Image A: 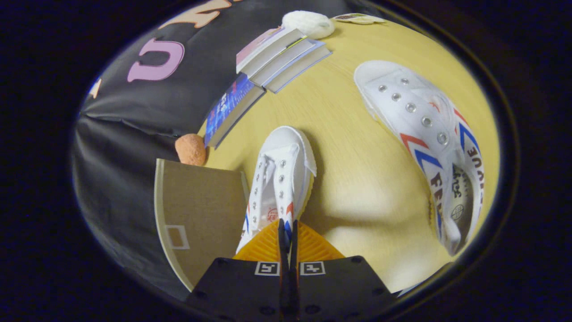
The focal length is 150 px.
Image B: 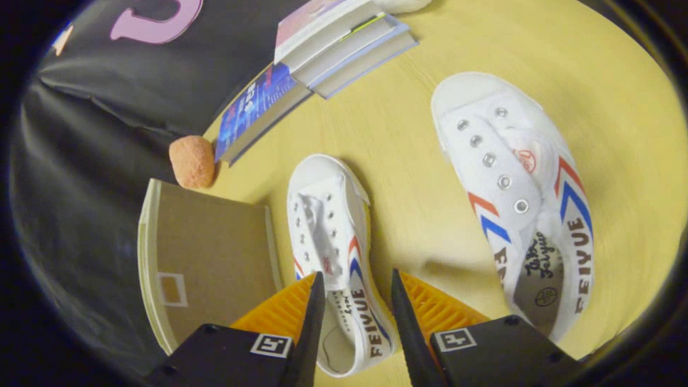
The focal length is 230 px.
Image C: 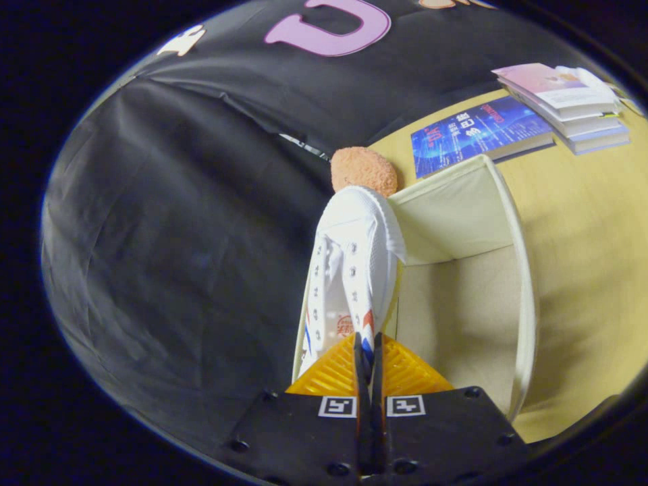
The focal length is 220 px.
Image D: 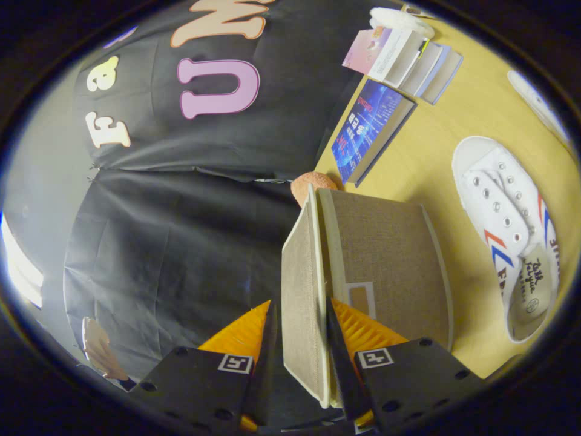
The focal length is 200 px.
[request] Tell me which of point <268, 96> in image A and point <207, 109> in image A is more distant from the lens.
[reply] point <207, 109> in image A
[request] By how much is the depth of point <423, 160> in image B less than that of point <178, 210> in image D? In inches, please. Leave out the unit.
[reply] 23.0
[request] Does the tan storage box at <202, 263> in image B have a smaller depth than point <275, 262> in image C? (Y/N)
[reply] Y.
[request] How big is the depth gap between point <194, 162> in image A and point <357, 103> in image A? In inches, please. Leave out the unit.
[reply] 10.7
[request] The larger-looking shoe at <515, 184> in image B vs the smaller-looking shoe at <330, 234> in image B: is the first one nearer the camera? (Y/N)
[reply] Y.
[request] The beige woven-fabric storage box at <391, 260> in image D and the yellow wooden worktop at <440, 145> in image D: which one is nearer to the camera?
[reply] beige woven-fabric storage box
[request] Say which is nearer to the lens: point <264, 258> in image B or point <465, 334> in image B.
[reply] point <465, 334> in image B
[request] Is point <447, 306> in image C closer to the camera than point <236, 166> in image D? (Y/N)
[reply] Y.
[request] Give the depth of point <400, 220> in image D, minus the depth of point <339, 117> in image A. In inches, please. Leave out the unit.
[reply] 1.3
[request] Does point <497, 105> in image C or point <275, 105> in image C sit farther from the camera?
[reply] point <275, 105> in image C
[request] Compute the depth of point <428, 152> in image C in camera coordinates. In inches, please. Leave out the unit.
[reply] 14.0
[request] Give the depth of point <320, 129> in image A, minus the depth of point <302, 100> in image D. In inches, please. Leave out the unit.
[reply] -17.2
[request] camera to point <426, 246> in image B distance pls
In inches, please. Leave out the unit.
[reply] 7.5
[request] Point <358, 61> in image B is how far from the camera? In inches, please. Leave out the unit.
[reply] 10.4
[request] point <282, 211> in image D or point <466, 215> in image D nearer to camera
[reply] point <466, 215> in image D
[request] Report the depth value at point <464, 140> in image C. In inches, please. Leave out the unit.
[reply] 11.4
